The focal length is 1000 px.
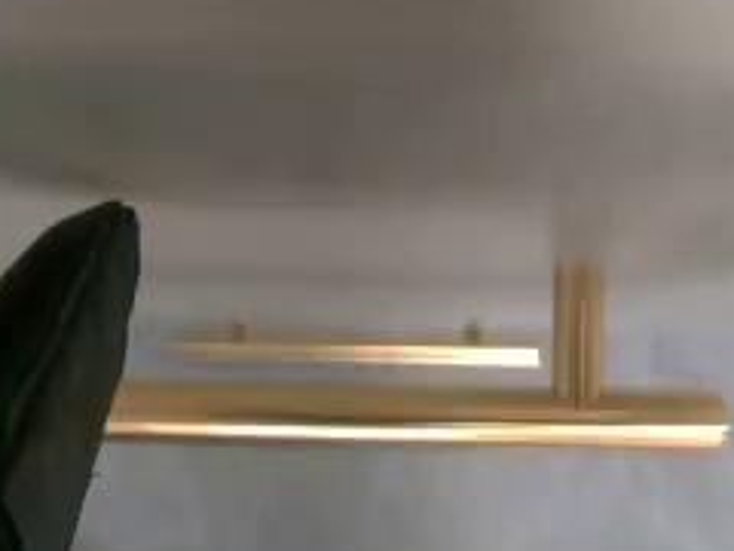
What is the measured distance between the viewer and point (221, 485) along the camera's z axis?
58.8cm

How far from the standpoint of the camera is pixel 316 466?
58.3 centimetres

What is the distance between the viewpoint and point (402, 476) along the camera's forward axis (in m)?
0.582

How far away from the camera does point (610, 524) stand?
57.1cm

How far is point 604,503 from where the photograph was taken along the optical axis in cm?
57.2
